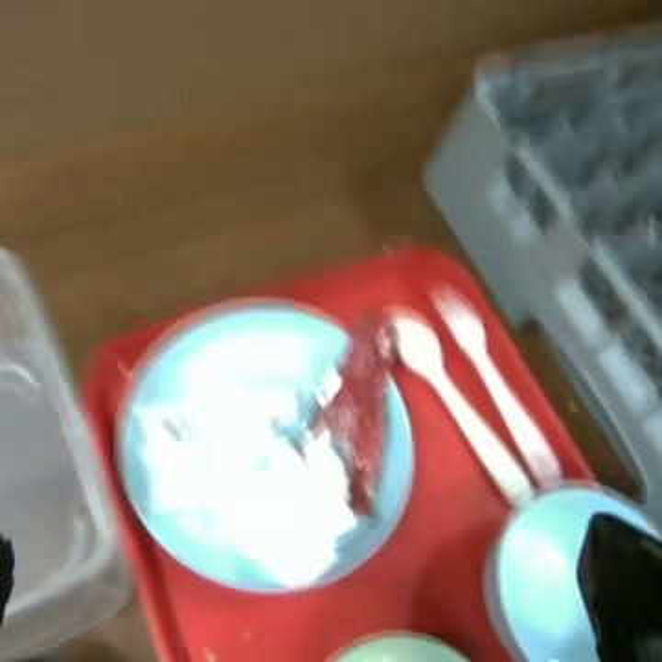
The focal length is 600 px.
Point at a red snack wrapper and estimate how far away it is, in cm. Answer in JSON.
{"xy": [353, 414], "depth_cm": 38.7}
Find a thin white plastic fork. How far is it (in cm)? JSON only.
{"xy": [455, 309], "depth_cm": 45.5}
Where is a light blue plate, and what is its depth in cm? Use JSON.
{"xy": [263, 346], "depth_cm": 41.7}
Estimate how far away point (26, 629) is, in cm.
32.8
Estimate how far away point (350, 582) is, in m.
0.37
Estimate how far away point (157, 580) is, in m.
0.35
